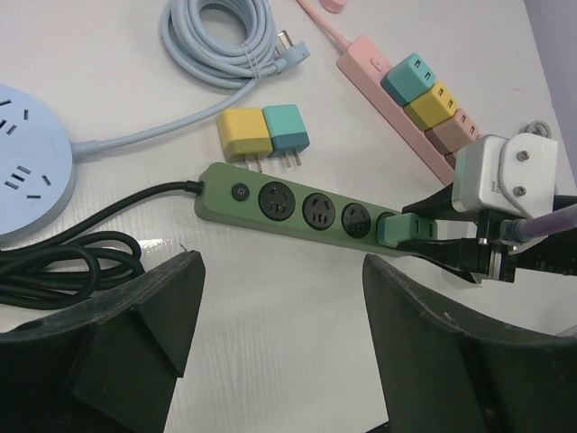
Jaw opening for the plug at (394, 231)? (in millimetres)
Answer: around 25 mm
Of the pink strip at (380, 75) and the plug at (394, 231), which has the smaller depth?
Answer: the plug
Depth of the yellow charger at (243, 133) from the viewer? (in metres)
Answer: around 0.319 m
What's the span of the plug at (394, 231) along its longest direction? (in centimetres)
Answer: around 5.8 cm
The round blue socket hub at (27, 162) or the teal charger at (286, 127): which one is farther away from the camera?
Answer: the teal charger
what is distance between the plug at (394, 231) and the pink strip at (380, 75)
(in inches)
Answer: around 7.9 in
